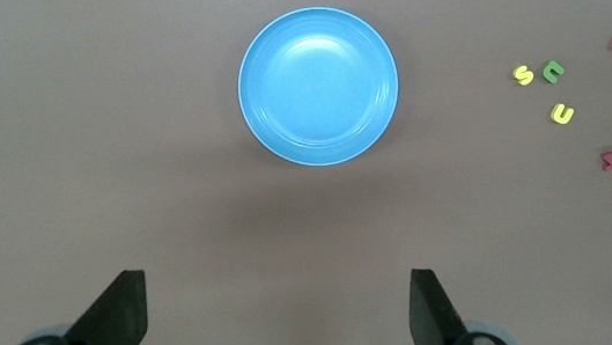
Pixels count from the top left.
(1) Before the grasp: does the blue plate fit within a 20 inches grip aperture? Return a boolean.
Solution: True
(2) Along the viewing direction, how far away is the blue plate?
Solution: 22.5 inches
